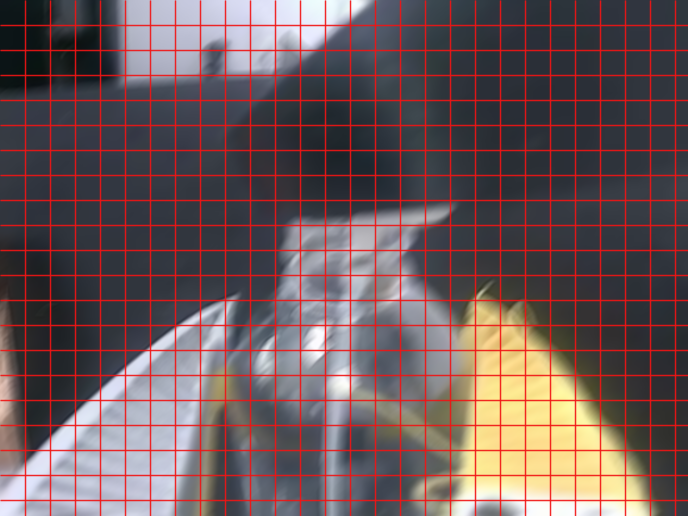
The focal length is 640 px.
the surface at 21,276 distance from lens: 319 mm
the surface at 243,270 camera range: 348 mm
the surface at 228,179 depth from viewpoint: 419 mm
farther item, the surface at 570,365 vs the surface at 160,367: the surface at 570,365
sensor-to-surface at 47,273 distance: 323 mm
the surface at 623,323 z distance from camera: 361 mm
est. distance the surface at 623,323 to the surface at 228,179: 253 mm
